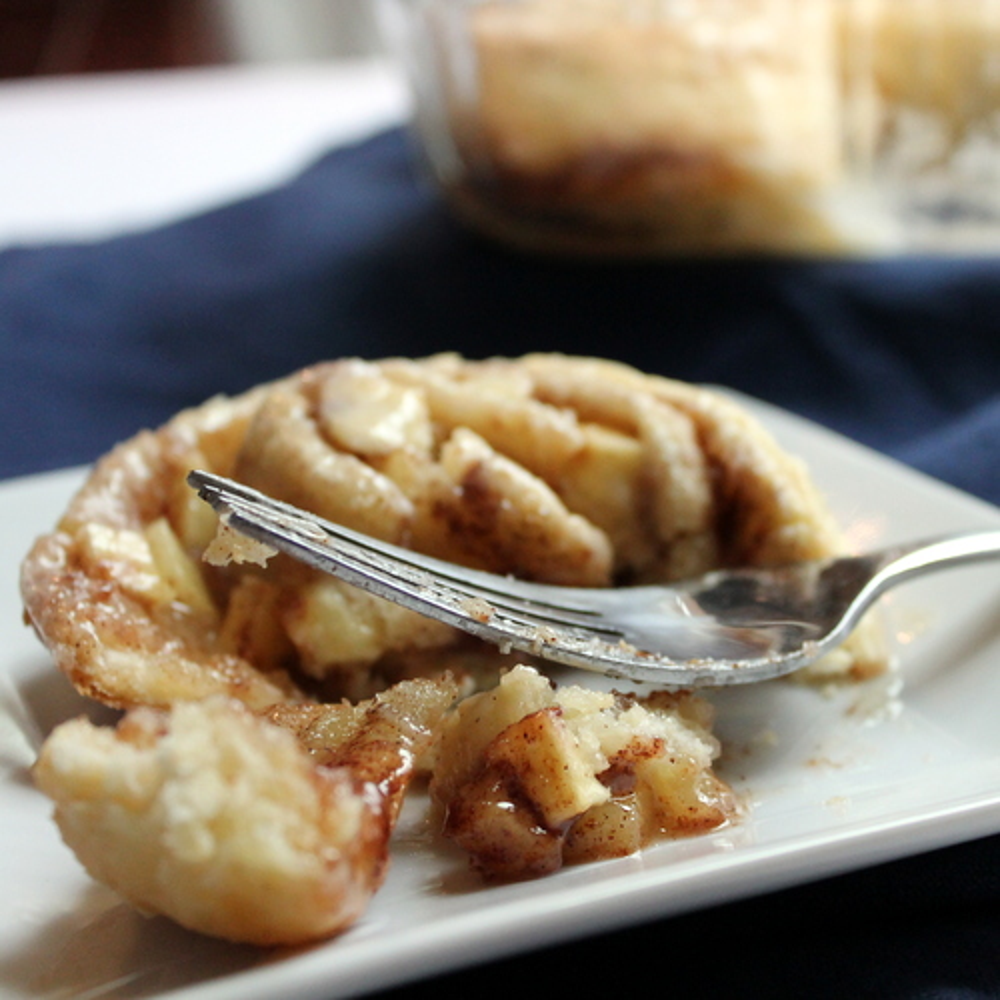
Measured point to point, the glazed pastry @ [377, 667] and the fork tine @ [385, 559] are 29 mm apart.
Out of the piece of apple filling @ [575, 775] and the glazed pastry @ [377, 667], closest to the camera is the piece of apple filling.
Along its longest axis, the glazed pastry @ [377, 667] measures 95 mm.
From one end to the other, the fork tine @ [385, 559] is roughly 46 mm.
